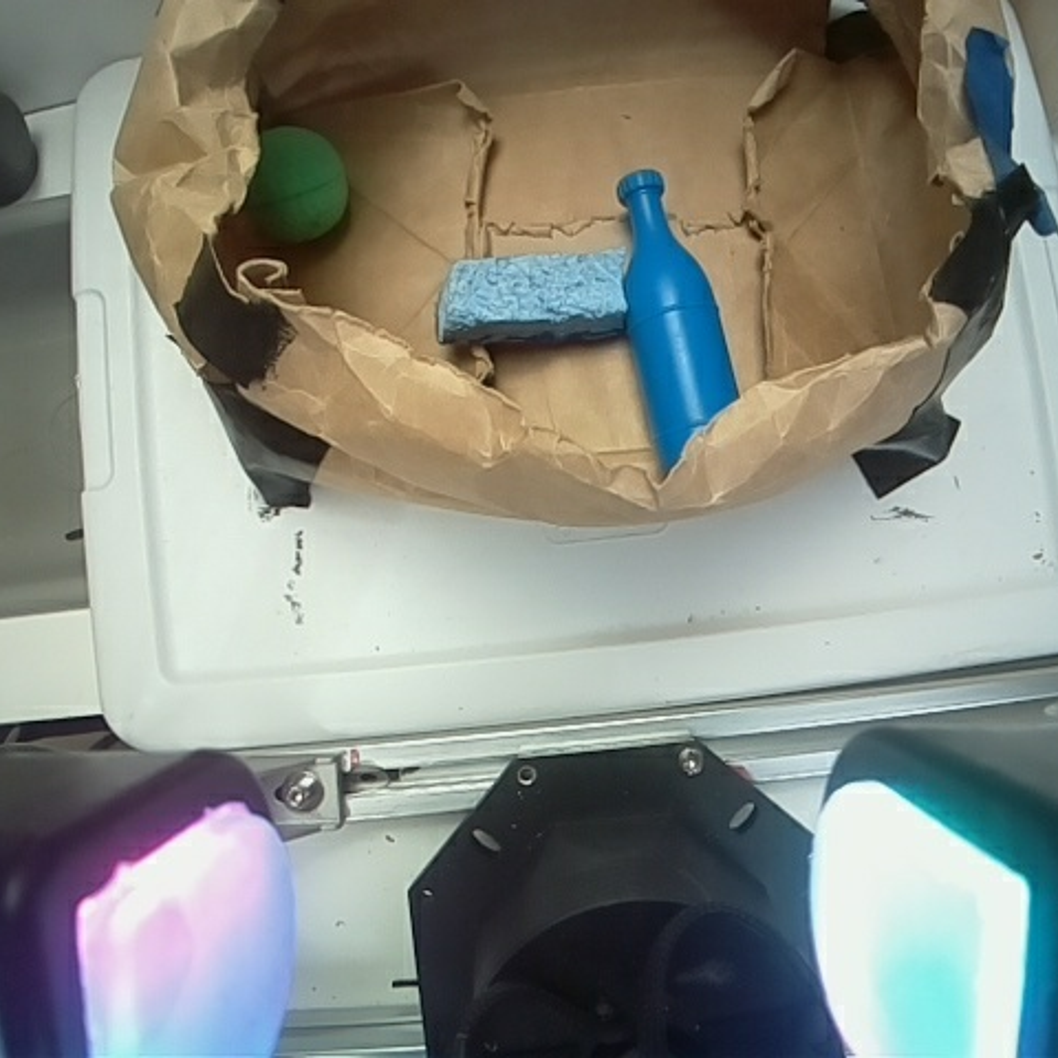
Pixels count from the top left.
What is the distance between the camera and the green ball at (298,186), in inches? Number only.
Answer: 10.3
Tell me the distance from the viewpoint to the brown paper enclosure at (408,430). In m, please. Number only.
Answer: 0.164
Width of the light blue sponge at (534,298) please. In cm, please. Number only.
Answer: 3.0
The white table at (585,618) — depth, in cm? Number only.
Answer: 27.8
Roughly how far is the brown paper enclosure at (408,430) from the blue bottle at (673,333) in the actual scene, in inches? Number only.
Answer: 5.1
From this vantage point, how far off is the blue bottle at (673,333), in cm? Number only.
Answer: 25.5
